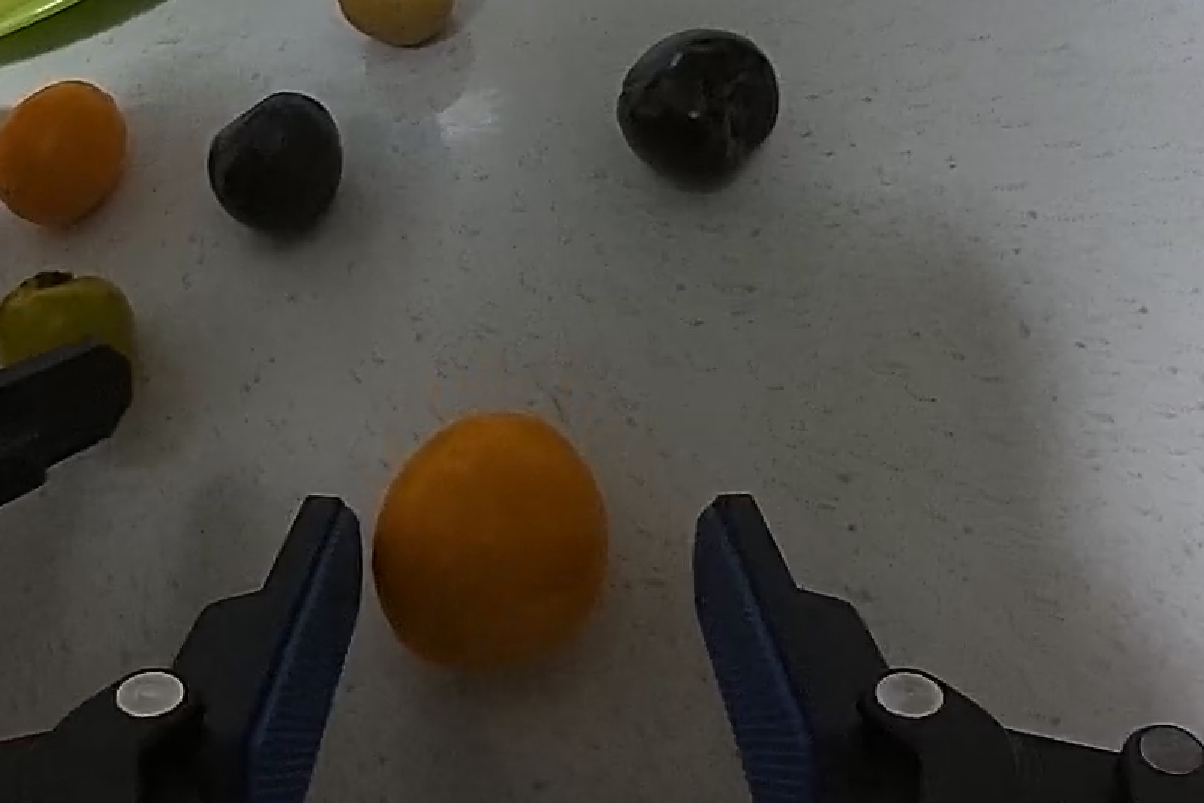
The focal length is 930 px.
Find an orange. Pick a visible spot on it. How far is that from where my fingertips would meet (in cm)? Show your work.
Where the fingertips would meet: at (534, 523), depth: about 12.9 cm
Orange: at (493, 521), depth: about 11.2 cm
Ahead = object depth - fingertip depth = 11.2 - 12.9 = -1.7 cm
Right of the fingertips: about -0.5 cm
Down from the fingertips: about -0.5 cm
Distance = sqrt(ahead^2 + right^2 + down^2) = sqrt((-1.7)^2 + (-0.5)^2 + (-0.5)^2) = 1.8 cm
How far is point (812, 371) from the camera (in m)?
0.15
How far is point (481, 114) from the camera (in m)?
0.19
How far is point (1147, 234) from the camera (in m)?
0.15
